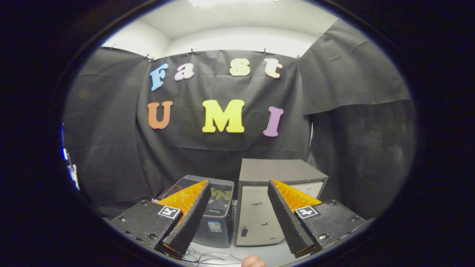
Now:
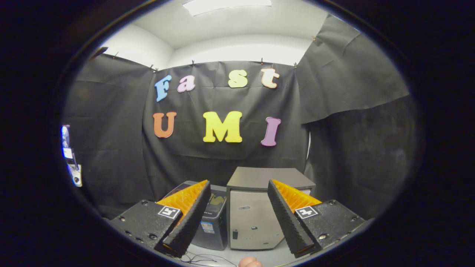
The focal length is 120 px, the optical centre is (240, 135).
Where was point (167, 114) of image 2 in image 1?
[163, 103]
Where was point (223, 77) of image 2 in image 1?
[224, 65]
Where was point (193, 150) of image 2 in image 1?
[191, 141]
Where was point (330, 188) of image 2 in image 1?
[333, 181]
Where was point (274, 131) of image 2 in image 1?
[276, 122]
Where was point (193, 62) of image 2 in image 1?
[191, 50]
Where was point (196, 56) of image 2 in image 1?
[195, 45]
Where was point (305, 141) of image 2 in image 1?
[308, 132]
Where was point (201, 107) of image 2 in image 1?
[200, 96]
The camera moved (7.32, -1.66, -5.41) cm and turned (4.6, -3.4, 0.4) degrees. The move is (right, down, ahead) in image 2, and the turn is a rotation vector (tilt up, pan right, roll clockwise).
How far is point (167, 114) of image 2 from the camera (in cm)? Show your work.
Match in image 1: (163, 103)
Lens distortion: too large to triangulate
Estimated depth ≈ 108.1 cm
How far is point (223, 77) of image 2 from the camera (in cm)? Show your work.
Match in image 1: (224, 65)
Lens distortion: too large to triangulate
Estimated depth ≈ 106.4 cm
